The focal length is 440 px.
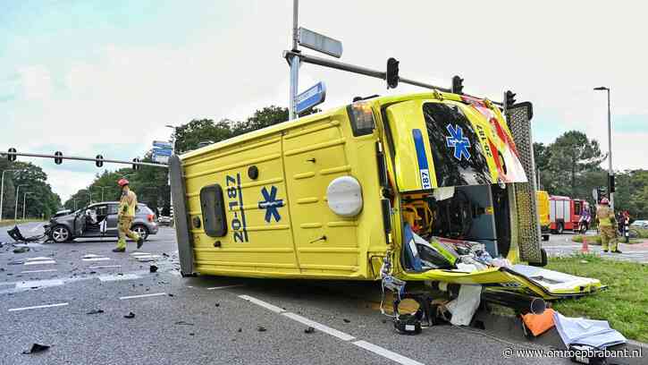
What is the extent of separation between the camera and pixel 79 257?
33.3 ft

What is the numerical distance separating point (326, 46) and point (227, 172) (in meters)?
6.23

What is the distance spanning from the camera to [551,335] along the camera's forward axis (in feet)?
11.9

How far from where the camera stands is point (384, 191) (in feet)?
13.7

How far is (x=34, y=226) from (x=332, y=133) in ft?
145

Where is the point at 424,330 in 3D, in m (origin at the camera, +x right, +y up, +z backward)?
(0.91, -1.34, -3.99)

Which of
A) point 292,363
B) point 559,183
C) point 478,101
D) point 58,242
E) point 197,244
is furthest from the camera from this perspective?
point 559,183

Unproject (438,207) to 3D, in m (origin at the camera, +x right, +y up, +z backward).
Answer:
(1.47, -0.33, -5.67)

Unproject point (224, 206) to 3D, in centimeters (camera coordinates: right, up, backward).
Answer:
(-140, -33, -621)

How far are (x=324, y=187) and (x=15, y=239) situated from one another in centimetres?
1456

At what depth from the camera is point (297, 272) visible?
508 centimetres

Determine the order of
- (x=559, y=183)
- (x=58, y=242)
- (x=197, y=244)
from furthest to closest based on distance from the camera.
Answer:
(x=559, y=183)
(x=58, y=242)
(x=197, y=244)

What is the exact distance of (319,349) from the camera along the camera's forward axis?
3.51 m

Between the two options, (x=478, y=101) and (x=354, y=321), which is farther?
(x=478, y=101)

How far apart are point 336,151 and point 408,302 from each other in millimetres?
1650

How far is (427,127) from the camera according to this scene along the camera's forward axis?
4.30 metres

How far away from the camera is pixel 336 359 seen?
10.8ft

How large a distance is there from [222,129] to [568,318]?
156 feet

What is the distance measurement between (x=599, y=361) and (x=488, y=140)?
7.66ft

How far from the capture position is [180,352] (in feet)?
11.2

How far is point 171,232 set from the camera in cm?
2528

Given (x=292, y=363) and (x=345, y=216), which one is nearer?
(x=292, y=363)

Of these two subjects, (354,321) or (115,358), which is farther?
(354,321)
